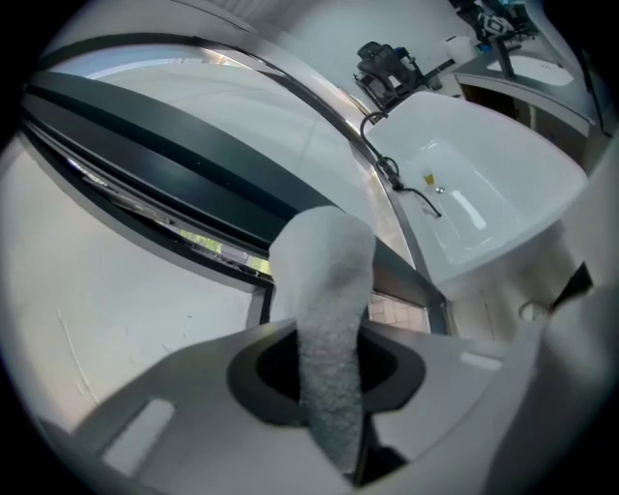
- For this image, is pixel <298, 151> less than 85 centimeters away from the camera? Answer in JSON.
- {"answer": true}
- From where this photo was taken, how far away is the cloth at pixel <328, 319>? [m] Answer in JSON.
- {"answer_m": 0.082}
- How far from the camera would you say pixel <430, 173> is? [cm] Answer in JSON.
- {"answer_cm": 79.9}
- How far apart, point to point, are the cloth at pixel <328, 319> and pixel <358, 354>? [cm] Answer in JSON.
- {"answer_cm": 3.3}
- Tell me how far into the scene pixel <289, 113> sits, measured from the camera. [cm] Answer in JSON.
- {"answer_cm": 58.0}
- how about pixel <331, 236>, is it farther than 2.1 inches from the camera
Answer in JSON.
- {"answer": true}
